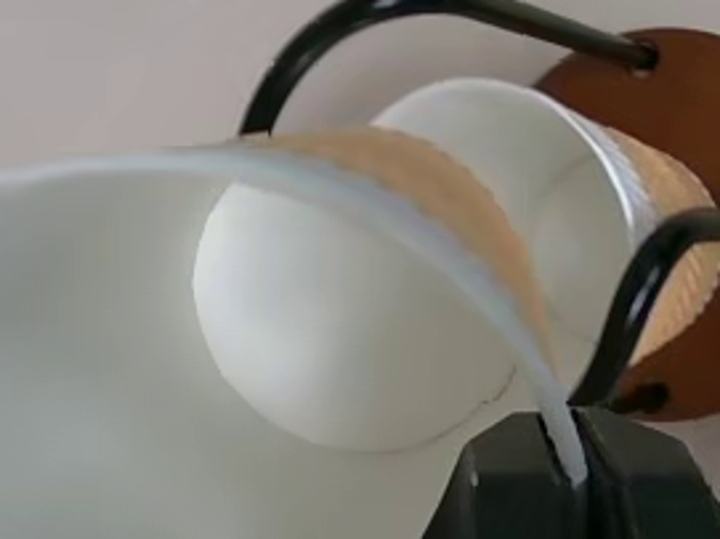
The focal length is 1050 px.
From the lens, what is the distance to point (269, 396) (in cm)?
16.2

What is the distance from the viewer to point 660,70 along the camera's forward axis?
26.8 centimetres

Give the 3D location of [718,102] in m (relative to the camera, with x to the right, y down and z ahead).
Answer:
(0.090, -0.042, 0.261)

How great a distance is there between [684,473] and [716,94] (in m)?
0.21

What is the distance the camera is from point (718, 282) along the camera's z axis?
0.26m

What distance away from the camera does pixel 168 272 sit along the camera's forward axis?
0.490ft

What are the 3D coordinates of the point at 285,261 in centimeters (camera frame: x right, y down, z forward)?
(-1.1, -0.1, 15.4)

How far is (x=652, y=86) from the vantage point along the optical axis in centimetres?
27.0

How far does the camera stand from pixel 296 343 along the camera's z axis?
15.9 cm

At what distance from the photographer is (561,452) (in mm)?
81

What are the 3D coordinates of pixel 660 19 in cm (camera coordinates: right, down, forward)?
(7.9, -6.5, 27.6)

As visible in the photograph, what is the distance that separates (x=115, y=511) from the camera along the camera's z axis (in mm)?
127

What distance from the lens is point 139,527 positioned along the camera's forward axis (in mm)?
130
